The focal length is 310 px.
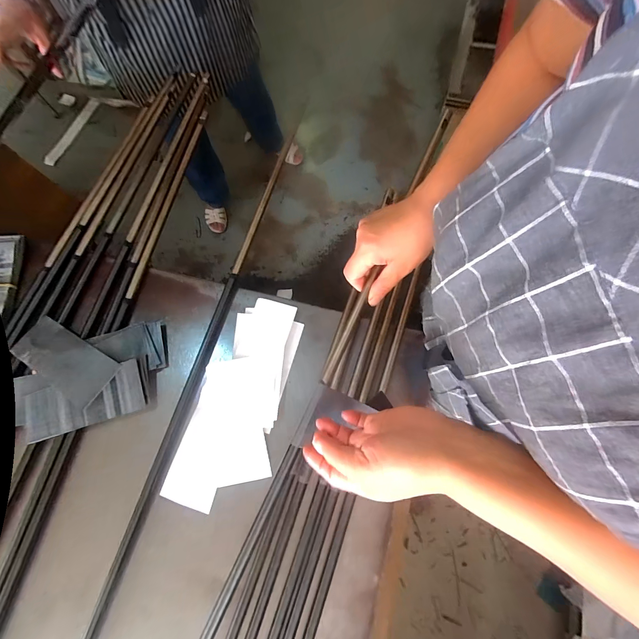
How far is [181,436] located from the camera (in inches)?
16.76

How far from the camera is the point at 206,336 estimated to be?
0.46m

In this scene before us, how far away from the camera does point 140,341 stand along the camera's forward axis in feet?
1.47

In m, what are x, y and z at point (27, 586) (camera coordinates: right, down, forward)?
(-0.362, 0.330, 0.386)

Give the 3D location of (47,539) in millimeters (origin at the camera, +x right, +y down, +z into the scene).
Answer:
(-346, 280, 397)

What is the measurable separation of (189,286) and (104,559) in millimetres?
370

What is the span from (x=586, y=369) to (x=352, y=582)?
375mm

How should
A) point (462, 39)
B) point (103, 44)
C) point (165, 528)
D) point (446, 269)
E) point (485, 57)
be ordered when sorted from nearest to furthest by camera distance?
point (446, 269)
point (165, 528)
point (103, 44)
point (485, 57)
point (462, 39)

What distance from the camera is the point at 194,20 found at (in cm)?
74.4

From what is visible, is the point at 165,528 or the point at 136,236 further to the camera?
the point at 136,236

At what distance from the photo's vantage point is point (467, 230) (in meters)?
0.22

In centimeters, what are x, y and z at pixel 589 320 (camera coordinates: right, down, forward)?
(13.9, 0.1, 16.1)

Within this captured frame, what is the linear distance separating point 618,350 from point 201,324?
45.3 centimetres

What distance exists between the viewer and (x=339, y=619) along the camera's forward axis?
368mm

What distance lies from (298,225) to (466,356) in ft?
4.04

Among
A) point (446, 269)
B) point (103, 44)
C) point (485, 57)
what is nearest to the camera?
point (446, 269)

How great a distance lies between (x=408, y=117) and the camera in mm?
1455

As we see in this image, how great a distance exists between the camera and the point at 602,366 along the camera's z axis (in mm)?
158

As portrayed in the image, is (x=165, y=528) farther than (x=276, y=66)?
No

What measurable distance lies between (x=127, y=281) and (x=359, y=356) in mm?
370

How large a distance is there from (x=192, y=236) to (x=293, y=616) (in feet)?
4.39

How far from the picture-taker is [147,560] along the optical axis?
391mm

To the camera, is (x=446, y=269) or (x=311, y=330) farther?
(x=311, y=330)
